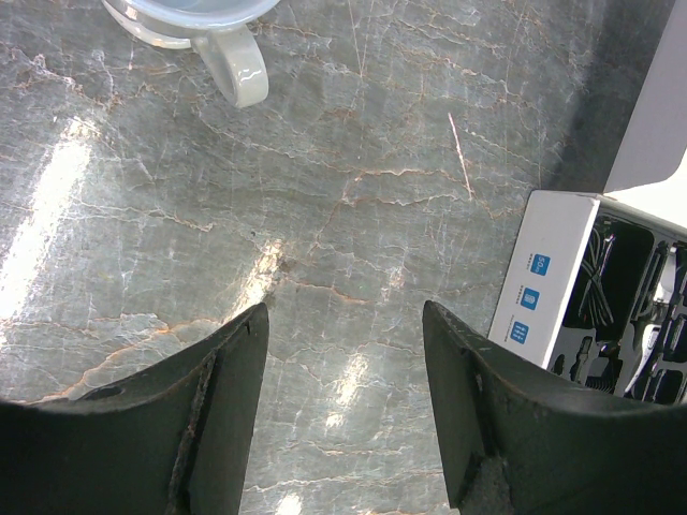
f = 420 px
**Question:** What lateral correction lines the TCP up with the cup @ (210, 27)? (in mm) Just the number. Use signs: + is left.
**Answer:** +46

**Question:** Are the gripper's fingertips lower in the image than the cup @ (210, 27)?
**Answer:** yes

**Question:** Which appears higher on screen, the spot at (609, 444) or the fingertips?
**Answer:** the fingertips

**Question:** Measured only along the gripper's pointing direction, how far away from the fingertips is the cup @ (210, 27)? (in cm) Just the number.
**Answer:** 7.1

